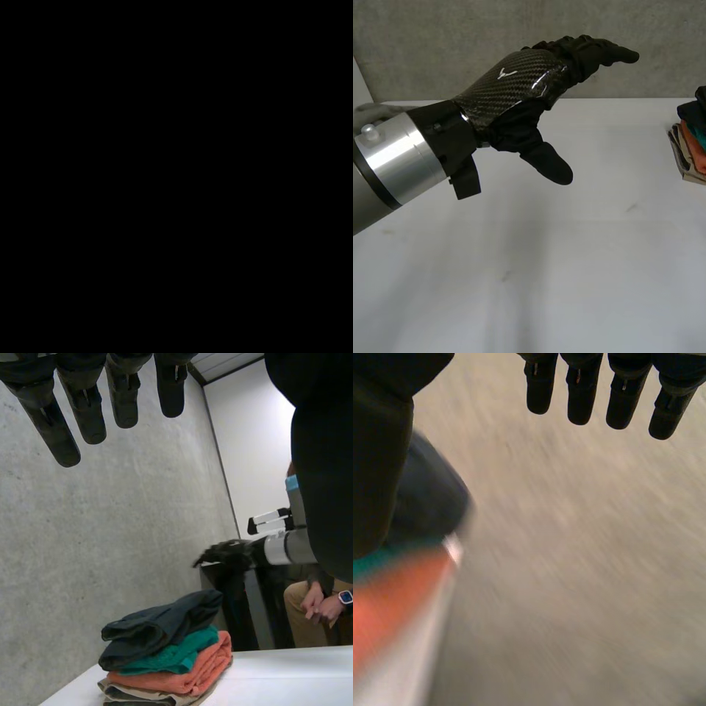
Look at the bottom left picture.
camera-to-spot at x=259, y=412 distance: 269 cm
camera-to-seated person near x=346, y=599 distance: 106 cm
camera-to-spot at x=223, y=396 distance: 286 cm
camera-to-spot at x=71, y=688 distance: 76 cm
